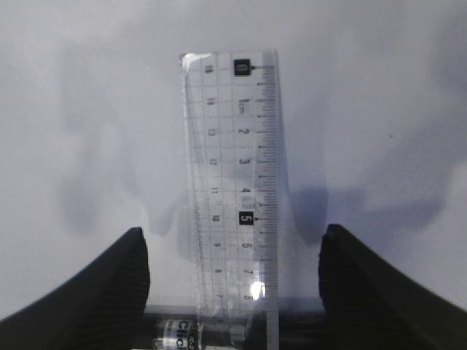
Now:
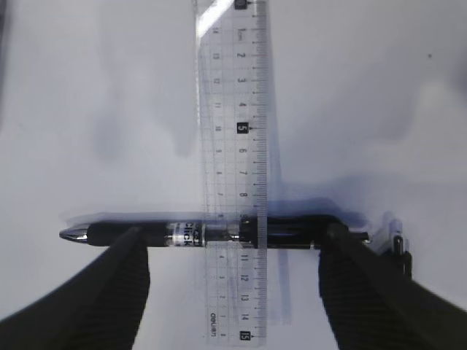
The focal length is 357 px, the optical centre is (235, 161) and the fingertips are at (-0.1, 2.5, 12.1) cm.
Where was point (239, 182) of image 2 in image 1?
[243, 283]
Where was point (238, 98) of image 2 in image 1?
[241, 182]
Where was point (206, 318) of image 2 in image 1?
out of view
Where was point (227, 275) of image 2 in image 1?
out of view
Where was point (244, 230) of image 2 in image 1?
[250, 338]
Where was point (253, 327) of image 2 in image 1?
out of view
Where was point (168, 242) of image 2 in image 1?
[157, 345]
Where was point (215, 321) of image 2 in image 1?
out of view
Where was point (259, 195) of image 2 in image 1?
[268, 299]
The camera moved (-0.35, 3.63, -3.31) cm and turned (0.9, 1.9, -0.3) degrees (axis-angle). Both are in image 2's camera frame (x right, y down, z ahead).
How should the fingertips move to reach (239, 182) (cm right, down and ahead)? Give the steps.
In image 1: (243, 283)
Lens distortion: small
With the camera's turn undone = (243, 283) rotated by (-0.9, -1.9, 0.3) degrees = (231, 289)
Parallax in y = 289 - 182 = 107 px
Pixels from centre = 289 - 161 = 128 px
Depth = (focal length * move down - pixels from centre * move ahead) / parallax = (357 * 3.63 - 128 * (-3.31)) / 107 = (1295.91 - (-423.68)) / 107 = 1719.59 / 107 = 16.1 cm
Right of the camera = (x - centre x) * depth / focal length = (239 - 235) * 16.1 / 357 = 0.2 cm
Down from the camera = (y - centre y) * depth / focal length = (182 - 161) * 16.1 / 357 = 0.9 cm
Offset = (right, down, depth) - fingertips = (0.2, 0.9, 16.1) - (-0.1, 2.5, 12.1) = (0.3, -1.6, 4.0) cm
Is that point where the fingertips would close? no
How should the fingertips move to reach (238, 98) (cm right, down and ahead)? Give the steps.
In image 1: (241, 182)
Lens distortion: small
With the camera's turn undone = (241, 182) rotated by (-0.9, -1.9, 0.3) degrees = (229, 188)
Parallax in y = 188 - 98 = 90 px
Pixels from centre = 188 - 161 = 27 px
Depth = (focal length * move down - pixels from centre * move ahead) / parallax = (357 * 3.63 - 27 * (-3.31)) / 90 = (1295.91 - (-89.37)) / 90 = 1385.28 / 90 = 15.4 cm
Right of the camera = (x - centre x) * depth / focal length = (238 - 235) * 15.4 / 357 = 0.1 cm
Down from the camera = (y - centre y) * depth / focal length = (98 - 161) * 15.4 / 357 = -2.7 cm
Offset = (right, down, depth) - fingertips = (0.1, -2.7, 15.4) - (-0.1, 2.5, 12.1) = (0.2, -5.2, 3.3) cm
Is that point where the fingertips would close? no
